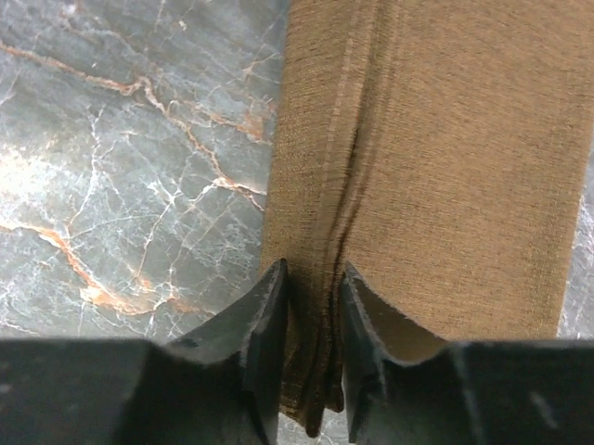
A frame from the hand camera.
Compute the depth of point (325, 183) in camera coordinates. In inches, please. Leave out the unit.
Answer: 6.2
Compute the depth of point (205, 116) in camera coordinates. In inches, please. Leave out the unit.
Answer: 6.6
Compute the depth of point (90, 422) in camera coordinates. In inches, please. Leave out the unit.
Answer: 1.2
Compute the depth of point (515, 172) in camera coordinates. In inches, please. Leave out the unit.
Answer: 8.4
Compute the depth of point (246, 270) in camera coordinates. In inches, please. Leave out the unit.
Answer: 6.9
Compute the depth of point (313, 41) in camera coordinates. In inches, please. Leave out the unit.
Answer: 6.6
